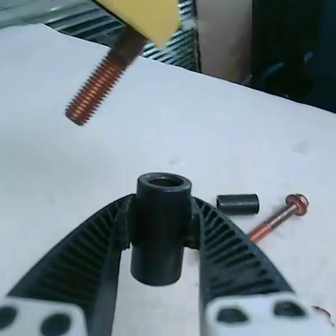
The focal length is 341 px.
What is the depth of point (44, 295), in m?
0.082
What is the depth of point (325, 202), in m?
0.325
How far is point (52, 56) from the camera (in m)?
0.641
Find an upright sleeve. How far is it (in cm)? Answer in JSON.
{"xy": [160, 229], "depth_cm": 12.1}
